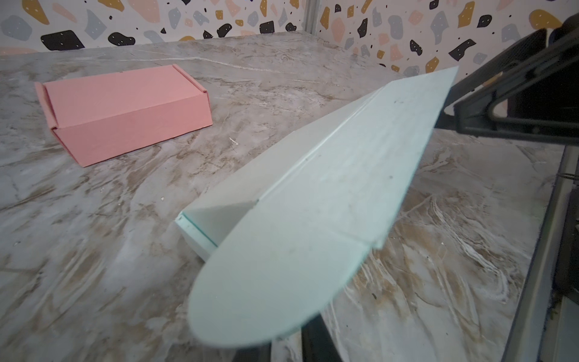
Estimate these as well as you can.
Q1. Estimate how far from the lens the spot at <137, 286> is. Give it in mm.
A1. 150 millimeters.

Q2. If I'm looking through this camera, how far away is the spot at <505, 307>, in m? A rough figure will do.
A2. 0.17 meters.

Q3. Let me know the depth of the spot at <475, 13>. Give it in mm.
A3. 438 millimeters.

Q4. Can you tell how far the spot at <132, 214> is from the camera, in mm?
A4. 186 millimeters.

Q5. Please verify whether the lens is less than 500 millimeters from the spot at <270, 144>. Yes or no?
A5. Yes.

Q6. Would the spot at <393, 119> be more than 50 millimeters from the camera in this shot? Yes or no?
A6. Yes.

